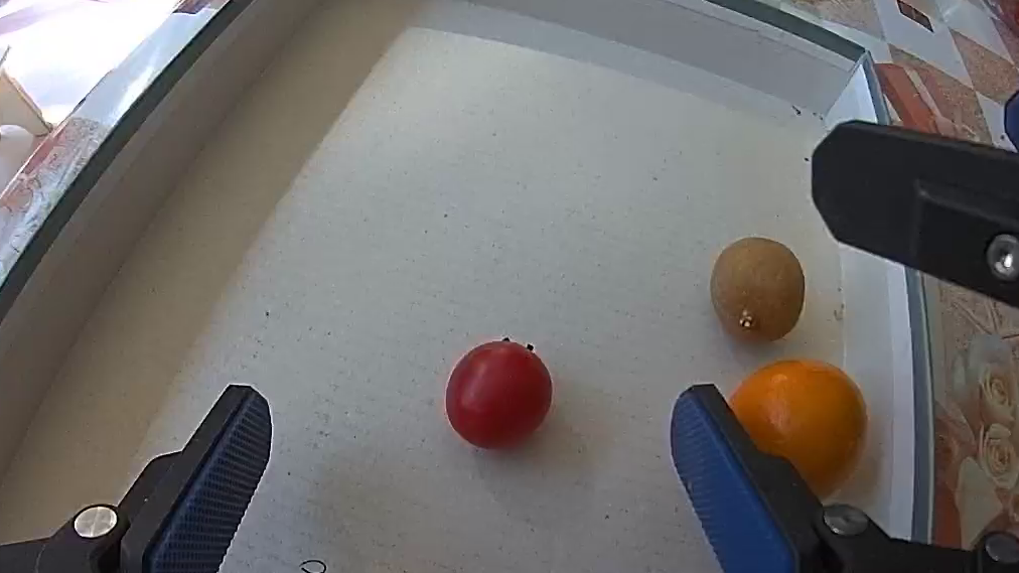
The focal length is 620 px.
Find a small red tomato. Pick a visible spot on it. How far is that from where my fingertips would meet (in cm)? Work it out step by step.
Where the fingertips would meet: at (468, 393), depth ≈ 13.1 cm
Small red tomato: at (497, 392), depth ≈ 12.0 cm
Forward = object depth − fingertip depth = 12.0 − 13.1 = -1.1 cm
Right of the fingertips ≈ 0.6 cm
Down from the fingertips ≈ -0.3 cm
Total distance = √(forward² + right² + down²) = √((-1.1)² + 0.6² + (-0.3)²) = 1.3 cm
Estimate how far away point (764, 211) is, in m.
0.18
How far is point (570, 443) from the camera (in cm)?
13.5
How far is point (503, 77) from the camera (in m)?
0.20
